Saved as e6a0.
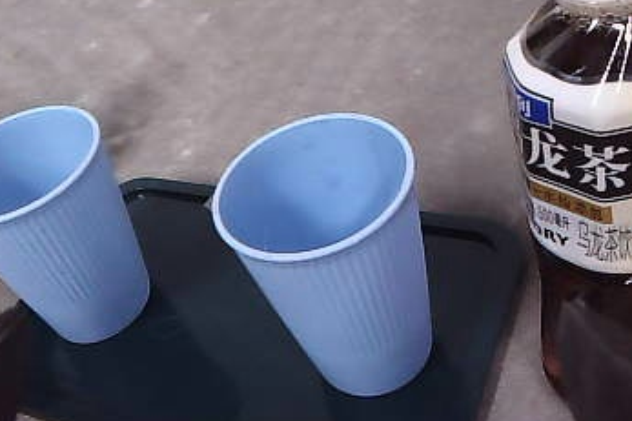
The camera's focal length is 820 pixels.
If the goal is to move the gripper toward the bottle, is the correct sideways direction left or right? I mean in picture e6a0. right
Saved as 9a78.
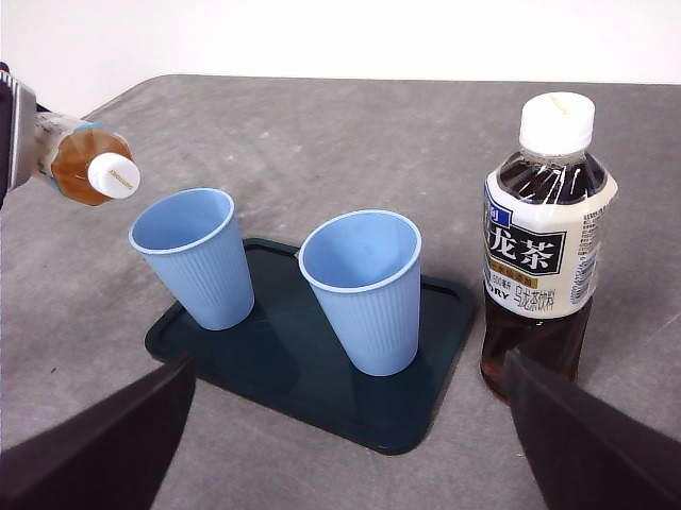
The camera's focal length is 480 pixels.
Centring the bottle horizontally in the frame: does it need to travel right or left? left
